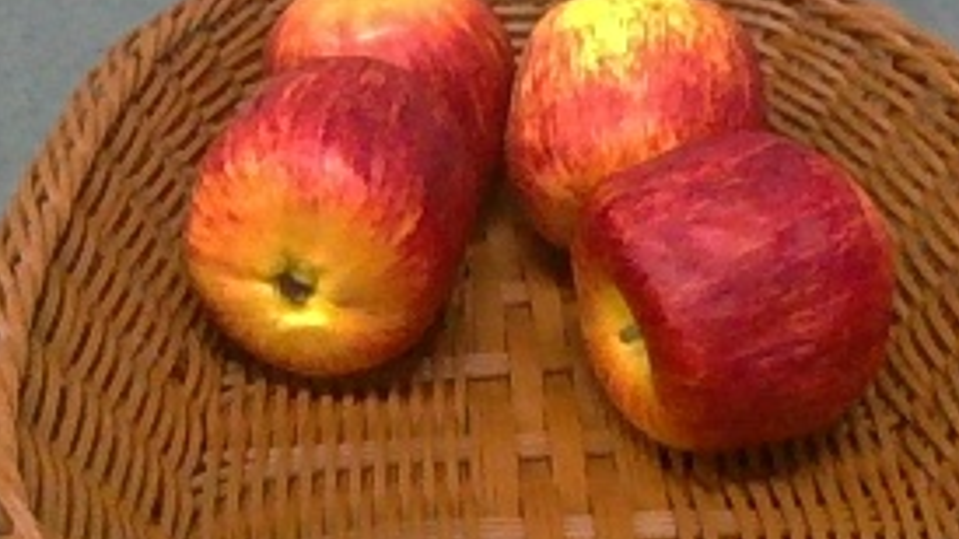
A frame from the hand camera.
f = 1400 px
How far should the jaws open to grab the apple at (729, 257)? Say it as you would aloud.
Seven centimetres.
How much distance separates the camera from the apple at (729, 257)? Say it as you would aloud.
Twenty-eight centimetres.
